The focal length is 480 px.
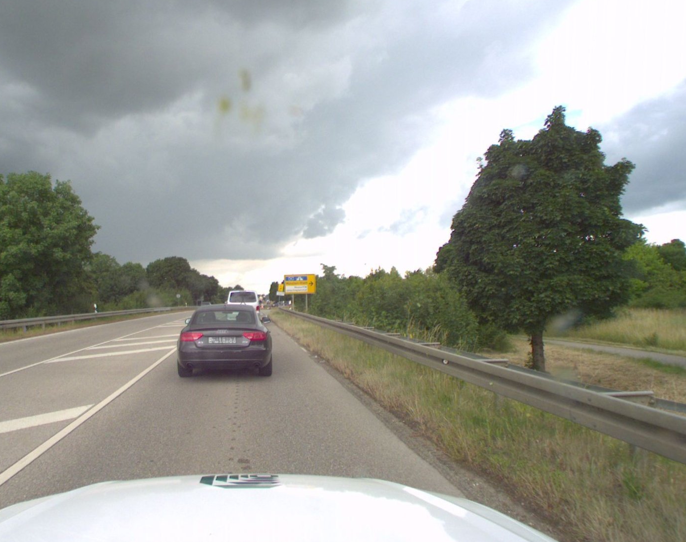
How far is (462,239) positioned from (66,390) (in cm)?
1363

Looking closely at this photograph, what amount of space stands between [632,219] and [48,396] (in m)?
16.2

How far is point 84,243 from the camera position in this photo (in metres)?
26.5

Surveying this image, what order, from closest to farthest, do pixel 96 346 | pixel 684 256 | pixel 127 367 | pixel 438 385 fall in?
pixel 438 385 < pixel 127 367 < pixel 96 346 < pixel 684 256

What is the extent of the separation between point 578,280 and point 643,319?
1262 inches

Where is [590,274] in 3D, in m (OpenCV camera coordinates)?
(6.89, 0.16, 16.09)

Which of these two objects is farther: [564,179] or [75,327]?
[75,327]

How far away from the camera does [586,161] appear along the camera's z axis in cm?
1673

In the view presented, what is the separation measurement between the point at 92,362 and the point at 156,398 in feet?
15.9

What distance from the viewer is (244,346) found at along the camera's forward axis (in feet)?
27.0

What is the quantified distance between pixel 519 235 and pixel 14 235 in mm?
23551

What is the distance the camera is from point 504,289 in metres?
16.4

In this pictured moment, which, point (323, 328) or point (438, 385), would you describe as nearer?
point (438, 385)

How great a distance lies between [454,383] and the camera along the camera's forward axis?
679 cm

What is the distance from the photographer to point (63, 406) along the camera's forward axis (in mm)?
6079

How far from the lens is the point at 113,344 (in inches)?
584

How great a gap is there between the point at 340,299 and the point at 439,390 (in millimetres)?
19432

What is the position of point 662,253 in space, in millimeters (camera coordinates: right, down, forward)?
(34356, -1652, 63885)

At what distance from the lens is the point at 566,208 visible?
15.9 m

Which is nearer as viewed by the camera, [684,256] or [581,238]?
[581,238]

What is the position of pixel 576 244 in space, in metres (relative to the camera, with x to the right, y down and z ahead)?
(6.43, -0.71, 15.88)

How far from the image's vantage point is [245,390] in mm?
7599

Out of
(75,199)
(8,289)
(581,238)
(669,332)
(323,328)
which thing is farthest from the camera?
(669,332)
